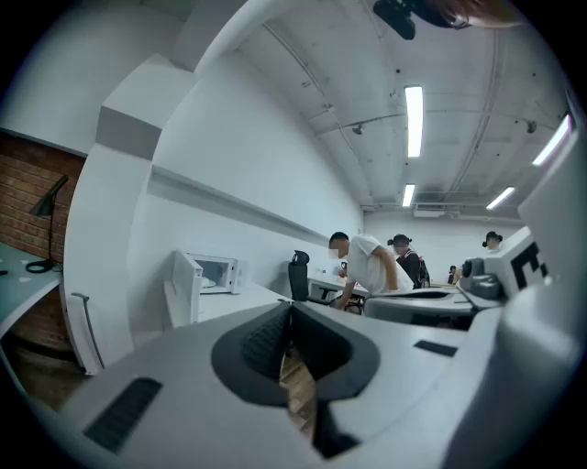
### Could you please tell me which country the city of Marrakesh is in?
Marrakesh is in Morocco.

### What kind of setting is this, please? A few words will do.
An indoor workspace with white walls

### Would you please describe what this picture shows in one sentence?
A fisheye view from a gripper shows a bright room with a white microwave on a table, a desk lamp to the left, and several people in the background, one of them leaning over in a white shirt.

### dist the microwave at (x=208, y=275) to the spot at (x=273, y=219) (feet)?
Roughly 2.9 feet.

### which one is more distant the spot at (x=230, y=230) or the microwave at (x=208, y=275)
The spot at (x=230, y=230).

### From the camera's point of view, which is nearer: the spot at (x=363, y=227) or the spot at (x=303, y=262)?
The spot at (x=303, y=262).

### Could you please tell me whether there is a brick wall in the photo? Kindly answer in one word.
Yes

